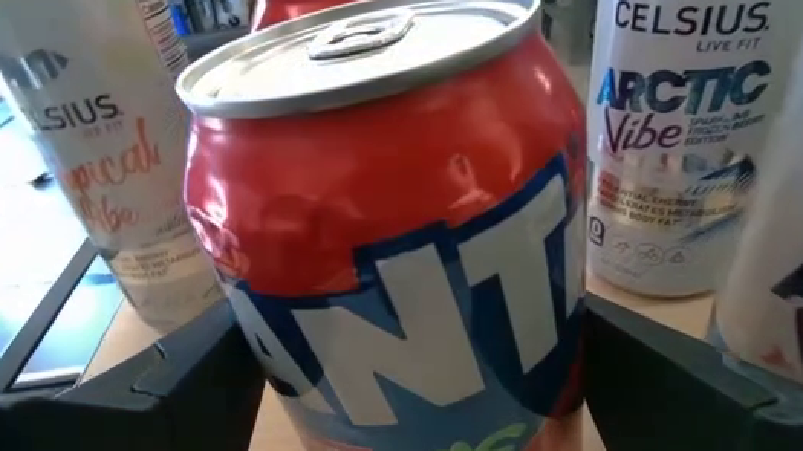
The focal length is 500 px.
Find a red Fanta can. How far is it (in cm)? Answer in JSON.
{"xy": [396, 208], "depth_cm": 5.9}
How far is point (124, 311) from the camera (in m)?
0.216
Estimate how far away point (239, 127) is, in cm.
6.2
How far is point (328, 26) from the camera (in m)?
0.089
